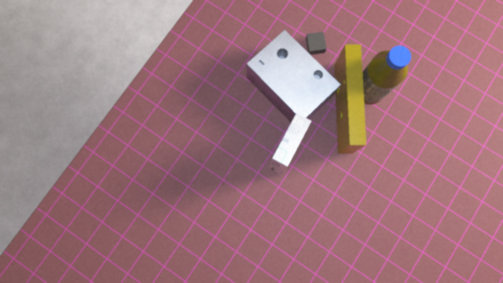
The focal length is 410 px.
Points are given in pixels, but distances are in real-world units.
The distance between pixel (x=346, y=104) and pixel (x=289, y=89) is 0.091 m.
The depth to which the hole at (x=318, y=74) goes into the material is 0.024 m.
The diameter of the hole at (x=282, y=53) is 0.018 m.
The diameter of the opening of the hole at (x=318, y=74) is 0.015 m.
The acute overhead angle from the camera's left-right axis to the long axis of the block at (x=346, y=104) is 90 degrees.
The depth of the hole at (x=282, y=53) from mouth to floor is 0.033 m.
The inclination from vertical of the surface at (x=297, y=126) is 90 degrees.
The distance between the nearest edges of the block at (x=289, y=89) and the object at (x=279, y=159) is 0.007 m.
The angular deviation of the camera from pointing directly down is 10 degrees.
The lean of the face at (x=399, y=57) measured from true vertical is 90 degrees.
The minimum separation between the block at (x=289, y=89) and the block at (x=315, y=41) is 0.023 m.
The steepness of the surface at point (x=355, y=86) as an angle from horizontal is 0 degrees.
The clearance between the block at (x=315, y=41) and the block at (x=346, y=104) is 0.027 m.
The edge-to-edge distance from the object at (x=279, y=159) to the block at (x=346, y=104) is 0.060 m.
